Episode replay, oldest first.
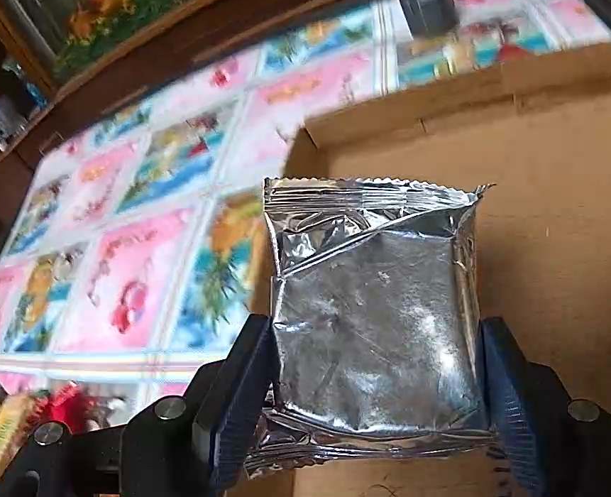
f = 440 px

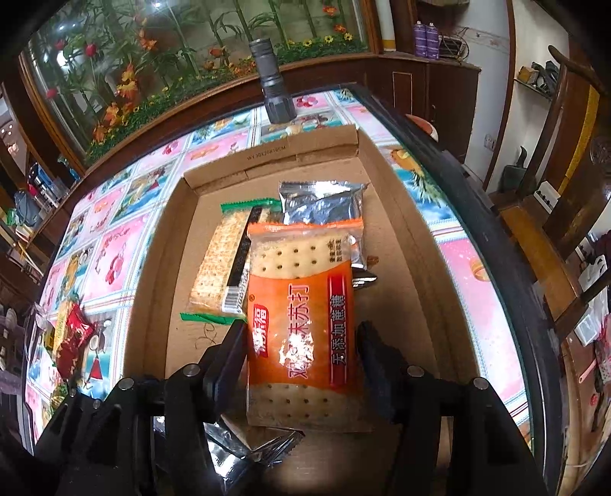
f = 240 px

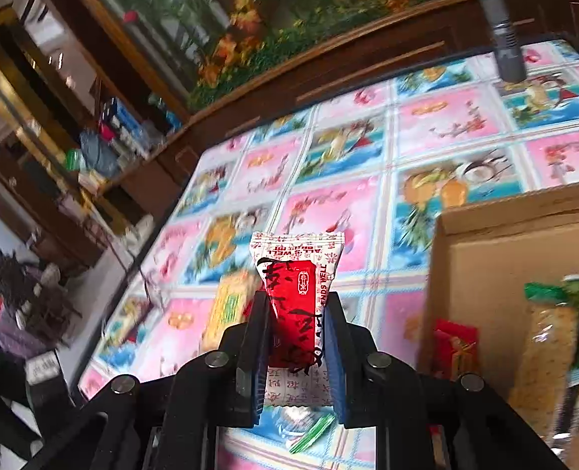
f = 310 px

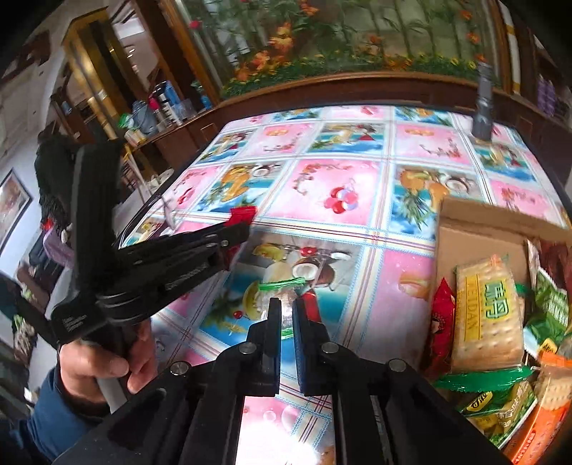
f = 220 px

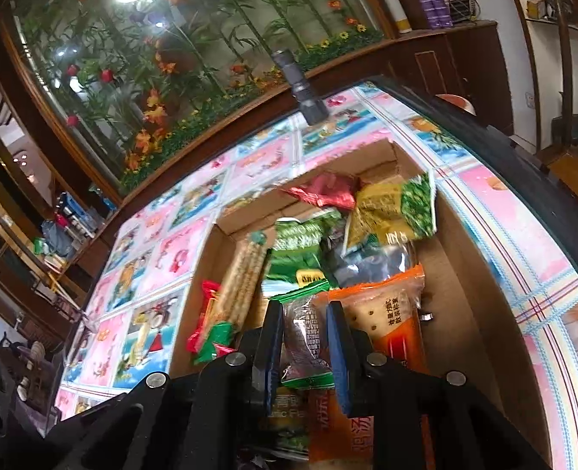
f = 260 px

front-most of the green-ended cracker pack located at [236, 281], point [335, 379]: point [335, 379]
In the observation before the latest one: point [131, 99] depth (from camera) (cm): 134.1
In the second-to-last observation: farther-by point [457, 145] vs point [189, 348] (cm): 6.2
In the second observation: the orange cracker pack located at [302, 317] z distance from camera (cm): 11.1
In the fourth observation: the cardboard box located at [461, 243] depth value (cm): 15.8
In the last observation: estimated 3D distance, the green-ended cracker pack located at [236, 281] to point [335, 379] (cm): 11.2
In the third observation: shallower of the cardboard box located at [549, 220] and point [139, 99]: cardboard box located at [549, 220]
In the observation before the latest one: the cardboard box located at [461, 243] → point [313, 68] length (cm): 122.7
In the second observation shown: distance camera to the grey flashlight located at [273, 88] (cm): 28.7
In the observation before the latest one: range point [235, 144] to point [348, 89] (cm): 84.9
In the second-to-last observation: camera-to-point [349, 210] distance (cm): 23.1
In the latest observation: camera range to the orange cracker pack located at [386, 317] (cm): 11.4
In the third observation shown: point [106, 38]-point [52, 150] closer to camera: point [106, 38]
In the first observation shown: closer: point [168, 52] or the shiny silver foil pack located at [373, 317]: shiny silver foil pack located at [373, 317]
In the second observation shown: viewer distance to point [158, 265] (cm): 18.2
